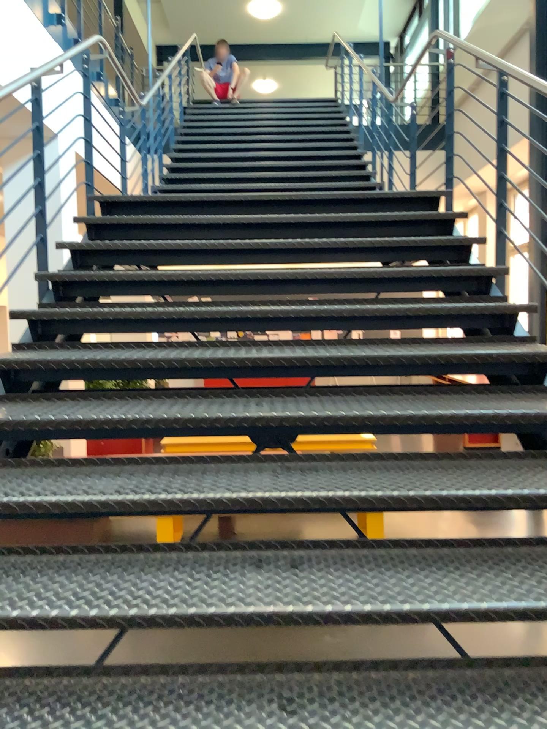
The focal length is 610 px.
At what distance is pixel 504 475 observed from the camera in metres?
1.74

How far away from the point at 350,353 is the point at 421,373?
10.6 inches

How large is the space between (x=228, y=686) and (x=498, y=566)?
72cm

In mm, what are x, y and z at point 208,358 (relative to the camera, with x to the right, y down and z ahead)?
(-238, 9, 2248)

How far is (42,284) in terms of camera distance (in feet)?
8.68

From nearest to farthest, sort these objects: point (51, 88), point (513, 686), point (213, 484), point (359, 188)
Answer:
point (513, 686) < point (213, 484) < point (51, 88) < point (359, 188)

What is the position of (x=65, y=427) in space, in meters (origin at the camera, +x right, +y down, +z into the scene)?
(-0.68, 0.23, 1.99)

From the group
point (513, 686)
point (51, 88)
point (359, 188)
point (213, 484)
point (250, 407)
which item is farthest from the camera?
point (359, 188)

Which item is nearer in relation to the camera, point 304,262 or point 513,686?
point 513,686

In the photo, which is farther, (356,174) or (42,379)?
(356,174)

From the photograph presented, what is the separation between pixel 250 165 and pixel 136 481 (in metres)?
2.94

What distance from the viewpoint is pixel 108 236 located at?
3.20 meters

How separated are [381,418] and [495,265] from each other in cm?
143

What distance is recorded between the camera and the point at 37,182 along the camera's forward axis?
115 inches

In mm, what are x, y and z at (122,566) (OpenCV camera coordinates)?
(-379, 532, 1536)

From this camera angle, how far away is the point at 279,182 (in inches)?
156

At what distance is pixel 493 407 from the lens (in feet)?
6.24

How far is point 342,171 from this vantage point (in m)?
4.09

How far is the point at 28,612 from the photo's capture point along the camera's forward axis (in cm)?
137

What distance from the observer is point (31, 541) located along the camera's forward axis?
2197 mm

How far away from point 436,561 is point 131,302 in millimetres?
1624

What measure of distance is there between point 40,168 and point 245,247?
1.07 metres

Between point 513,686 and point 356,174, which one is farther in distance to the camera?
point 356,174
